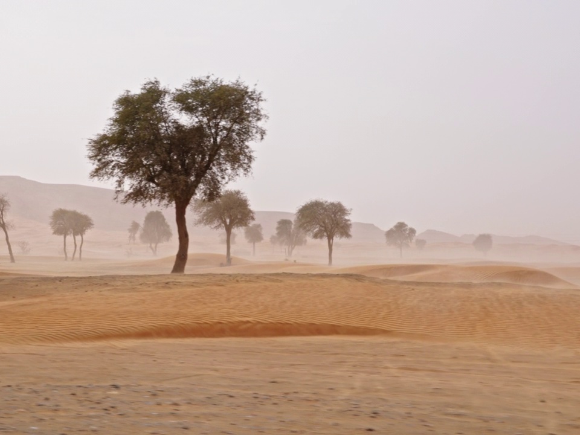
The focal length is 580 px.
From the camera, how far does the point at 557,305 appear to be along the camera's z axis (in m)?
17.6

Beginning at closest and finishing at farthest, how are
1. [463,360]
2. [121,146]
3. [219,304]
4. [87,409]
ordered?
[87,409], [463,360], [219,304], [121,146]

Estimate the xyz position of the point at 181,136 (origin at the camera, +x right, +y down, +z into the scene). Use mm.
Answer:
(-5208, -3872, 27854)

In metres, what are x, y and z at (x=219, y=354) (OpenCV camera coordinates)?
(-1.24, 2.42, 10.24)

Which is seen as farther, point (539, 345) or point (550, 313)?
point (550, 313)

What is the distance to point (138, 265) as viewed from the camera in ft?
188

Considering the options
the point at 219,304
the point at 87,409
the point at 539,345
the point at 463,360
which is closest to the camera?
the point at 87,409

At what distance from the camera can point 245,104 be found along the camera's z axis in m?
28.7

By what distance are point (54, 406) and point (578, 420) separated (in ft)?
18.2

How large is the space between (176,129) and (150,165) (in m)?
2.19

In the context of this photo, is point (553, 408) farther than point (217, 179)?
No

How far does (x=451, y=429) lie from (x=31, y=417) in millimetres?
4071

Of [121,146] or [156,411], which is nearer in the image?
[156,411]

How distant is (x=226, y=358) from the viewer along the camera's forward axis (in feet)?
32.4

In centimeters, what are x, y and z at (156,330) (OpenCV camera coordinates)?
(-300, 252, 1298)

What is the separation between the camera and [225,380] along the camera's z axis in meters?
7.92

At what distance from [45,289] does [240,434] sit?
16025 millimetres

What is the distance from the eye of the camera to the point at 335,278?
21844 mm

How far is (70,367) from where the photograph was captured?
8.44 meters

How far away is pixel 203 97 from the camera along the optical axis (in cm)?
2806

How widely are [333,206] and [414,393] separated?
5533 centimetres

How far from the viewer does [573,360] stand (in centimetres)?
1091

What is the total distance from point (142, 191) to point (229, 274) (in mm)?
8183
